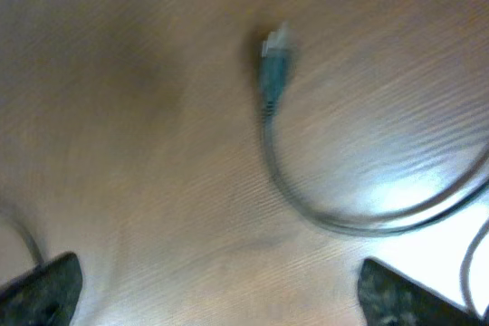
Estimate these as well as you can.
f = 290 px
Q: How far are the fingers' ends from the connector at (275, 52)? Round it.
A: 6 inches
